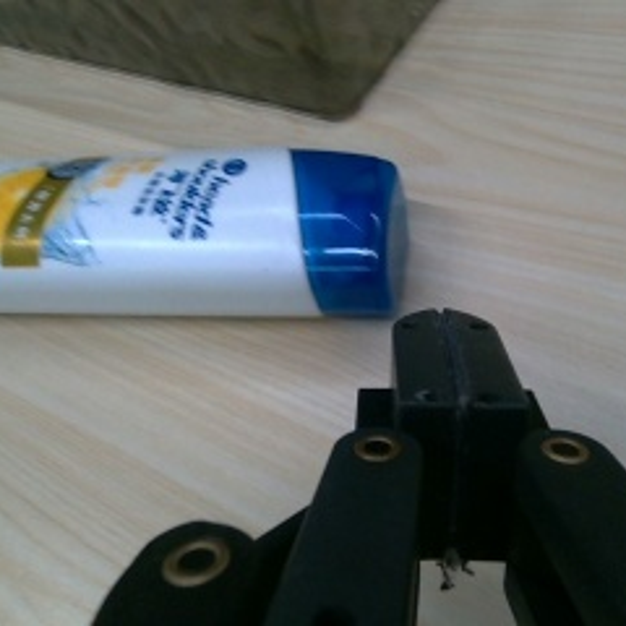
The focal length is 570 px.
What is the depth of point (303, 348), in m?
0.166
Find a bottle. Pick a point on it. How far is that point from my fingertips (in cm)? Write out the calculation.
Where the fingertips would meet: pixel (427, 345), depth ≈ 11.2 cm
Bottle: pixel (110, 233), depth ≈ 15.6 cm
Ahead = object depth - fingertip depth = 15.6 - 11.2 = 4.4 cm
Right of the fingertips ≈ -8.4 cm
Down from the fingertips ≈ -2.8 cm
Distance = sqrt(ahead^2 + right^2 + down^2) = sqrt(4.4^2 + (-8.4)^2 + (-2.8)^2) = 9.9 cm
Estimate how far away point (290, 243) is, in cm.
14.7
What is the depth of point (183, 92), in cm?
24.5
